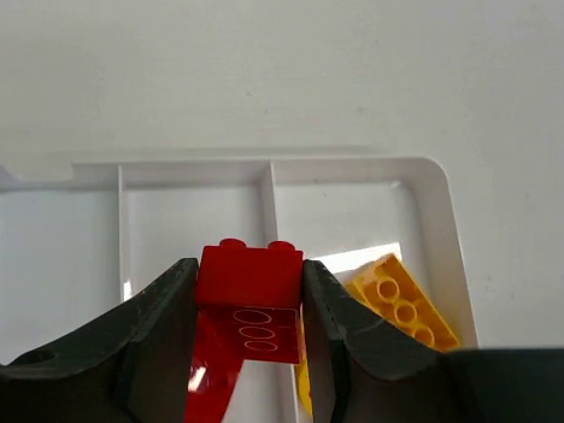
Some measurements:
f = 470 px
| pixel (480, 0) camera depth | 0.370 m. |
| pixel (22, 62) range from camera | 0.279 m. |
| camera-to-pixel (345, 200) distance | 0.294 m. |
